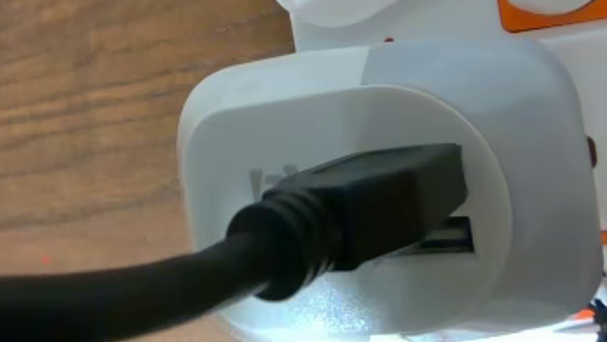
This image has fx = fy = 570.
Are you pointing at the white adapter at (x=288, y=112) closely enough that the miss is under 2 centimeters?
A) No
B) Yes

A

How far must I push the gripper forward so the fingertips line up with the white adapter at (x=288, y=112)? Measure in centimetres.

0.8 centimeters

